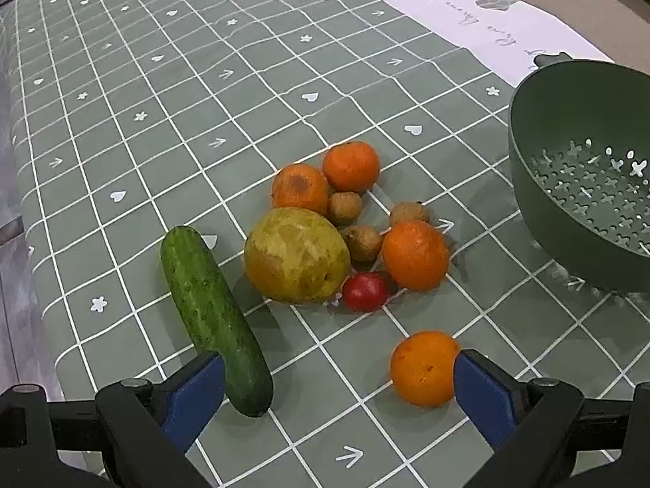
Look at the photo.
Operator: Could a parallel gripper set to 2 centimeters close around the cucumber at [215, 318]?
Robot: No.
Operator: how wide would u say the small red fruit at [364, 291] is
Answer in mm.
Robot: 31 millimeters
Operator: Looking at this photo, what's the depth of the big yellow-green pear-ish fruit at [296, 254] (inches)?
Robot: Looks like 11 inches.
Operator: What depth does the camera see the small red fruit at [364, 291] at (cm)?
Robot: The small red fruit at [364, 291] sits about 31 centimeters away.
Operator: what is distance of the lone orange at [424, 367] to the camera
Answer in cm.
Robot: Estimated at 27 centimeters.
